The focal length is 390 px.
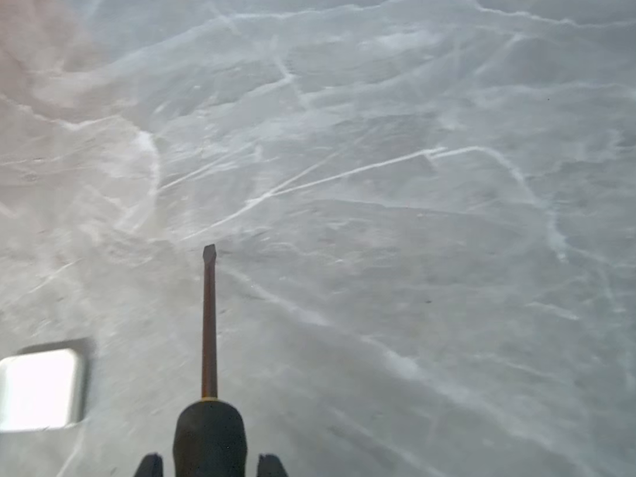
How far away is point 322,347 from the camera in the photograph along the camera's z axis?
18.2cm

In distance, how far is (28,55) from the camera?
1.011ft

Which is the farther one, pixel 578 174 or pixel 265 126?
pixel 265 126

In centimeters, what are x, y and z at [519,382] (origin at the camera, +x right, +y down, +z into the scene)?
(7.1, 5.1, 17.2)

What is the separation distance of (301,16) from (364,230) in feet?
0.51

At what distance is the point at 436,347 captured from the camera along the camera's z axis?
0.18 metres

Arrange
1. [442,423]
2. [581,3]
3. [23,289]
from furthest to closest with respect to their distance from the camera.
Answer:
[581,3] → [23,289] → [442,423]

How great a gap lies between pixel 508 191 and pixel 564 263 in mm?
35

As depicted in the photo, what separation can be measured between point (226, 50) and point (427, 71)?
129mm

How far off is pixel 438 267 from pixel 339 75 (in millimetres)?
121

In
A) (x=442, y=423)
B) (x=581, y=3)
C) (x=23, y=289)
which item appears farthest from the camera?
(x=581, y=3)

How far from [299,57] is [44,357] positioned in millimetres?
225

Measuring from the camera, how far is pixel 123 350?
0.19 metres

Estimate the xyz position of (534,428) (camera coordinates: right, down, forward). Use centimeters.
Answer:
(7.3, 6.4, 16.6)

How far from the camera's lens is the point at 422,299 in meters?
0.19

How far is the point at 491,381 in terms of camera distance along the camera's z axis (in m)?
0.17

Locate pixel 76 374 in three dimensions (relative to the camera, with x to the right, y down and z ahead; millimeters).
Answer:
(-124, 66, 179)

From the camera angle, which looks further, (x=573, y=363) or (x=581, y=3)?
(x=581, y=3)

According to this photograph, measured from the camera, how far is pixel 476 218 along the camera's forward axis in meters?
0.20

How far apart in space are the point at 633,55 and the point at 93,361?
29.3cm

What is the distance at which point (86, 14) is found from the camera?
0.32 m

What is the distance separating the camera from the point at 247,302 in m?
0.19

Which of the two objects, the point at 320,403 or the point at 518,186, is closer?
the point at 320,403
